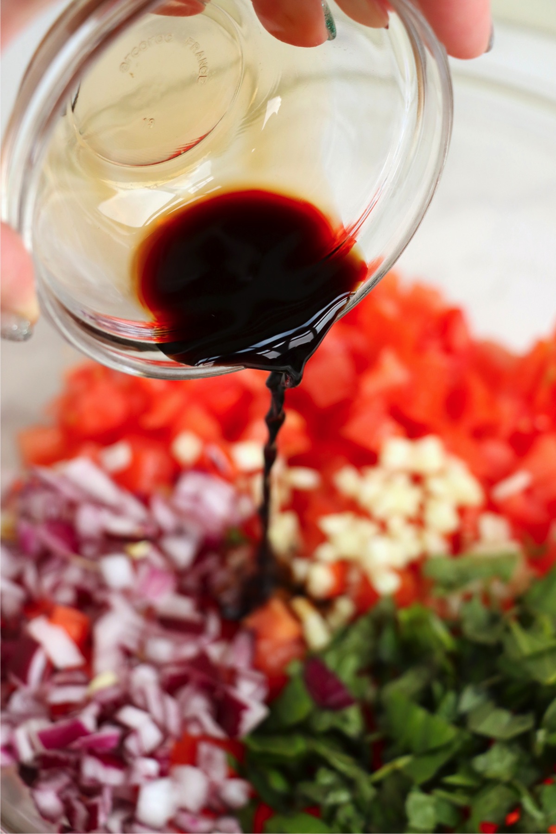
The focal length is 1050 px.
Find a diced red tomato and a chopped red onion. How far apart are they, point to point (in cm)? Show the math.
Diced red tomato: at (275, 640), depth ≈ 21.2 cm
Chopped red onion: at (55, 643), depth ≈ 19.9 cm
Gap in the image plane ≈ 4.2 cm
Depth gap = 21.2 - 19.9 = 1.3 cm
Distance = √(gap in the image plane² + depth gap²) = √(4.2² + 1.3²) = 4.4 cm
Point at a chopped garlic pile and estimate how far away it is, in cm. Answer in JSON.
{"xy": [398, 514], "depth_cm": 22.7}
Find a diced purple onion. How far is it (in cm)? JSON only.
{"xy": [326, 685], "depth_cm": 19.9}
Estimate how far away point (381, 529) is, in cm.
22.7
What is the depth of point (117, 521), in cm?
22.1
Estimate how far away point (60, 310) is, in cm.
16.1
